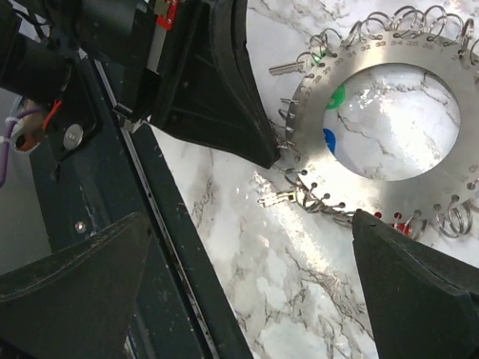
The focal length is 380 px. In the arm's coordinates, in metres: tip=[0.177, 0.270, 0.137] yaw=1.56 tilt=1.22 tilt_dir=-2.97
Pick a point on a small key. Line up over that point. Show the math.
Small key: at (293, 67)
Where the gripper would land: (334, 250)
Offset right in the image ≈ -0.023 m
Offset up in the image ≈ 0.148 m
Image right, in the arm's axes = (cos(yaw), sin(yaw)) = (cos(1.56), sin(1.56)) = (0.011, 1.000)
Image up, in the arm's axes = (-sin(yaw), cos(yaw)) = (-1.000, 0.011)
Move = offset right × image right + offset up × image up = -0.023 × (0.011, 1.000) + 0.148 × (-1.000, 0.011) = (-0.148, -0.021) m
Goal = tip + move = (0.177, 0.270) + (-0.148, -0.021) = (0.029, 0.249) m
Length of the move = √((-0.148)² + (-0.021)²) = 0.149 m
Lined up before moving (within 0.02 m)? 0.149 ≥ 0.02, so no
